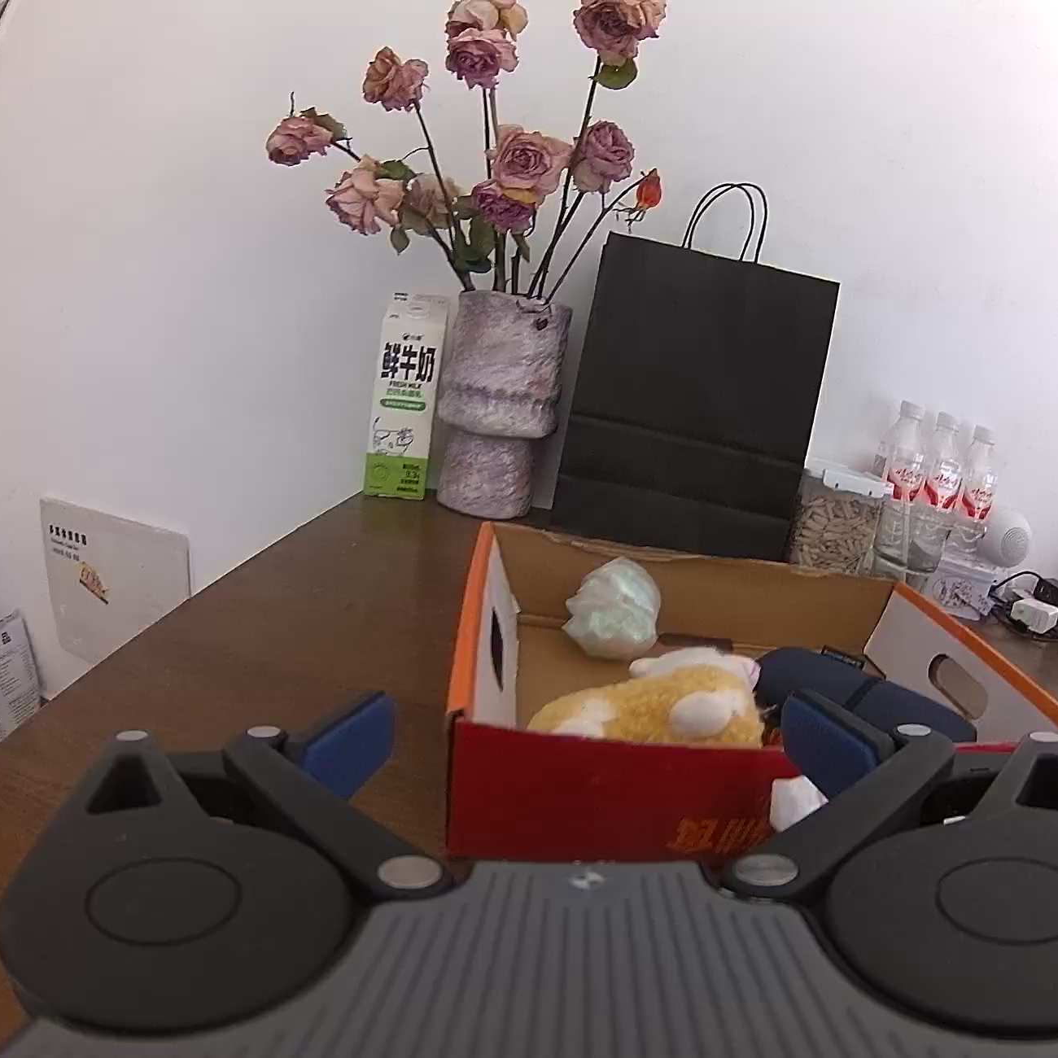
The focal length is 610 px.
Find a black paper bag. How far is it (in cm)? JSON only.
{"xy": [705, 354], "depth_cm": 59.8}
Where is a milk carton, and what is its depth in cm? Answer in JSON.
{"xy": [415, 325], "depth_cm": 61.7}
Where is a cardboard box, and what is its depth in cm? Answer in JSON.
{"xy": [528, 795], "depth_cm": 20.3}
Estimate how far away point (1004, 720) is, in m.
0.303
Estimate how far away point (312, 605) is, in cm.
39.4
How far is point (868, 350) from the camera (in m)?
0.683
